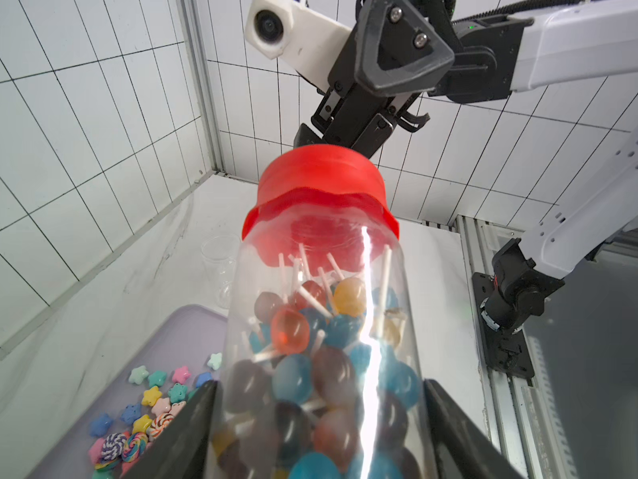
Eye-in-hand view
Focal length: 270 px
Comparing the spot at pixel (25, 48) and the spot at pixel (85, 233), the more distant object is the spot at pixel (85, 233).
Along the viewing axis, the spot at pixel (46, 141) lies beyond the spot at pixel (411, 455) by 13.8 inches.
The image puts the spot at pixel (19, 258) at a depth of 16.2 inches.
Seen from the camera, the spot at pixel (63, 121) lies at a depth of 16.9 inches.
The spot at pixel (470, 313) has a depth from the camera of 20.0 inches.
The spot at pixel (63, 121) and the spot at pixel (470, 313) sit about 30.1 inches from each other.
